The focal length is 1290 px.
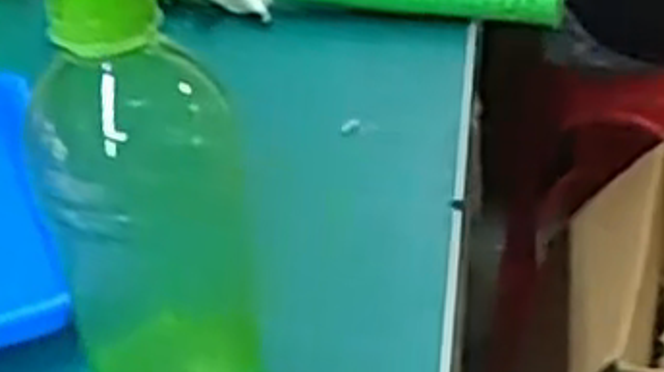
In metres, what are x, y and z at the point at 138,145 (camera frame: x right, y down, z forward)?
(-0.059, -0.012, 0.393)

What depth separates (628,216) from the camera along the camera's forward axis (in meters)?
1.301

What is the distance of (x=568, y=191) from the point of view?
159.7cm

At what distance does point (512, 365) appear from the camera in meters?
1.396

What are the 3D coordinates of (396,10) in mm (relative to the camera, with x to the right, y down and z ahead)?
(41, -112, 824)

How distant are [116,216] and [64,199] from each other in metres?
0.016

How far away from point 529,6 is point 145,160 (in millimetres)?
454

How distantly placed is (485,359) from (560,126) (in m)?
0.268

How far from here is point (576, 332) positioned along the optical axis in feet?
4.528

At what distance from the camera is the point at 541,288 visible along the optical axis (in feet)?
4.501

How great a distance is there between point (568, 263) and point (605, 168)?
0.637ft

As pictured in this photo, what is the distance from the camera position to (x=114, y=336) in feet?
1.423

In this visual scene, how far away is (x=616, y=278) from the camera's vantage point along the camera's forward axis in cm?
131.9

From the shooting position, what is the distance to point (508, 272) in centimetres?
136.8

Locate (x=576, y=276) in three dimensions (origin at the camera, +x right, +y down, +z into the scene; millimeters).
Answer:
(261, 97, 1370)

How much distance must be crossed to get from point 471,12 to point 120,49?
0.469 meters

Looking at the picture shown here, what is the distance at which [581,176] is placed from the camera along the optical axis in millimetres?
1554
